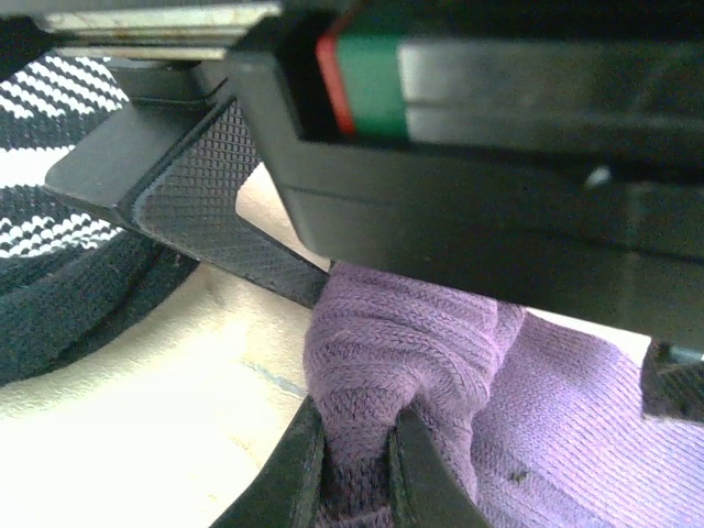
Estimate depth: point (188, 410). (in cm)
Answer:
10.1 centimeters
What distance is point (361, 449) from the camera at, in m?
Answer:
0.071 meters
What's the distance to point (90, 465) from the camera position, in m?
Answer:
0.091 meters
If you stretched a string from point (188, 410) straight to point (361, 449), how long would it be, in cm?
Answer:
4.9 centimeters
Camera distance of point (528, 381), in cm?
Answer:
11.6 centimeters
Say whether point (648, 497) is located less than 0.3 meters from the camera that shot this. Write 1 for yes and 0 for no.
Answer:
1
